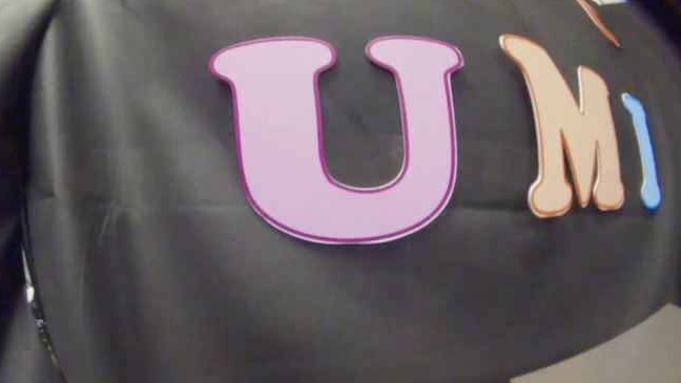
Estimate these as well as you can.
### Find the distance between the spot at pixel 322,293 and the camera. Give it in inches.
roughly 16.0 inches

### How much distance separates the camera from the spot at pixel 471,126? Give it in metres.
roughly 0.415 metres

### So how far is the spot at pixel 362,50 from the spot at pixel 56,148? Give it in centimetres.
roughly 37.7 centimetres

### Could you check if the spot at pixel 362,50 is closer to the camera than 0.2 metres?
no

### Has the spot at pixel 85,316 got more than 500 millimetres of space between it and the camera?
no

